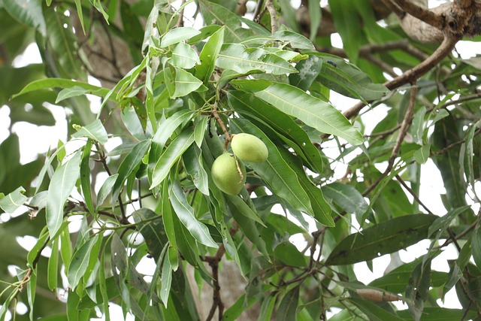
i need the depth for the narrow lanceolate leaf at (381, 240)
Roughly 1.88 metres
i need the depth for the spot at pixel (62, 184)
Roughly 1.52 metres
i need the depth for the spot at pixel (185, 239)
Roughly 1.59 metres
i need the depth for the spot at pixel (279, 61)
Roughly 1.41 metres
